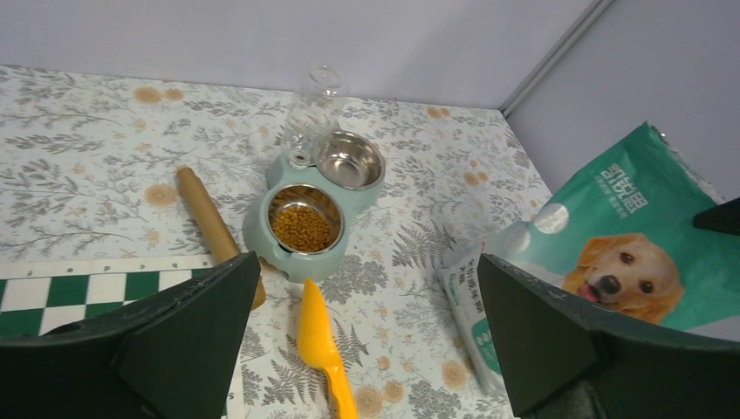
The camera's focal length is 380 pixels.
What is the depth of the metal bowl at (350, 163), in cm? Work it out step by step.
True size ≈ 12.7 cm
Opposite edges: (318, 145), (383, 177)
Apparent size = √((383 − 318)² + (177 − 145)²) = 72 px
Depth = focal length × true size / apparent size = 380 × 12.7 / 72 = 67.0 cm
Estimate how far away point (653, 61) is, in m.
0.760
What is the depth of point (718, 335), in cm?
70.9
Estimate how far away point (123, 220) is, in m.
0.499
